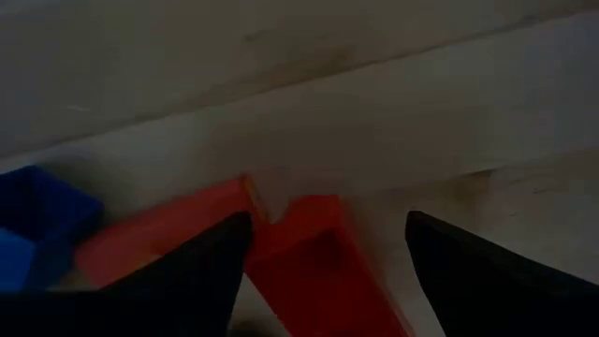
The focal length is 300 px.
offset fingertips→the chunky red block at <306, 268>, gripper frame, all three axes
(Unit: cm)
left: 0.8 cm; down: 0.8 cm; back: 1.5 cm
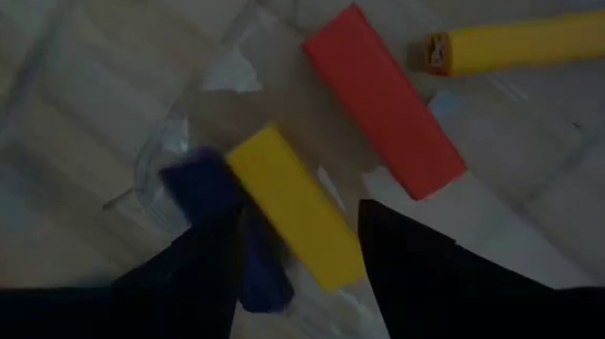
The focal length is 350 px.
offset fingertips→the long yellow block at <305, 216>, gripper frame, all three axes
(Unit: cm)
right: 0.3 cm; down: 1.9 cm; forward: 2.9 cm
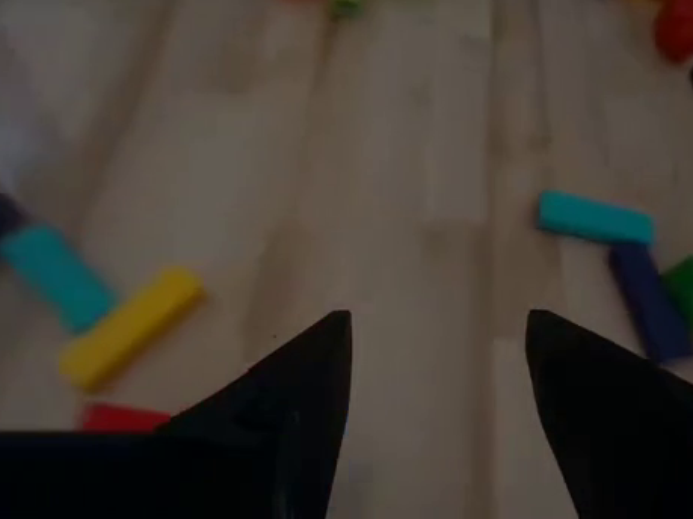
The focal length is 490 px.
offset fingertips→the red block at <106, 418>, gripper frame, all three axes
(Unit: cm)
left: 14.0 cm; down: 8.7 cm; forward: 7.9 cm
